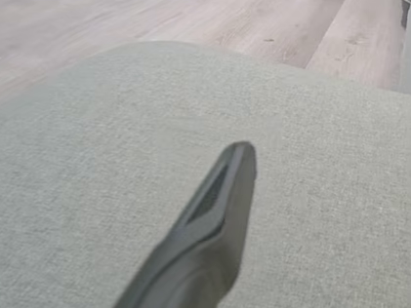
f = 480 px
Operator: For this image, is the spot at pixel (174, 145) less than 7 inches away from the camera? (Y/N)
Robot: N
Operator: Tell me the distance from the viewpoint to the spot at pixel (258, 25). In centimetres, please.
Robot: Somewhere near 159.3 centimetres.
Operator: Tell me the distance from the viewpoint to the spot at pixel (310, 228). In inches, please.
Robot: That's 11.3 inches.
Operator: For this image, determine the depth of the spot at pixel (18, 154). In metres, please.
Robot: Somewhere near 0.355 metres.
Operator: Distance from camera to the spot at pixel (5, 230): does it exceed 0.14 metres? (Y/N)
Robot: Y
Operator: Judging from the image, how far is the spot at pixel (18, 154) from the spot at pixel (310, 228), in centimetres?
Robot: It comes to 19.8 centimetres.
